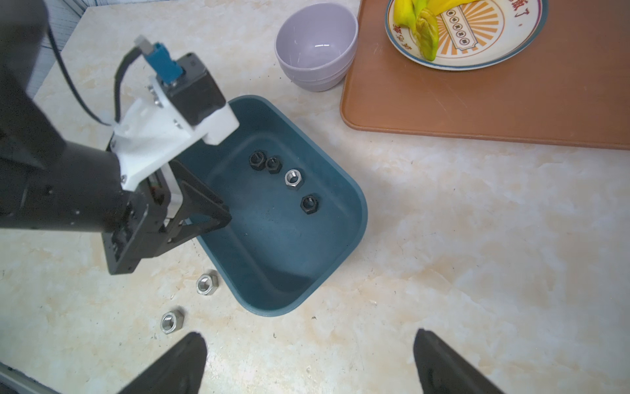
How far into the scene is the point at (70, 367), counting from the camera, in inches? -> 11.9 in or so.
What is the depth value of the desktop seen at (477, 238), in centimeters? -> I'd say 24.7 cm.
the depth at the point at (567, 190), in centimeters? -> About 24.1 cm.
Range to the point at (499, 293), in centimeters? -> The camera is 22.9 cm from the point at (499, 293).
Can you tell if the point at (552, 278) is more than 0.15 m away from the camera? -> Yes
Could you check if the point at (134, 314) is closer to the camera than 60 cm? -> Yes
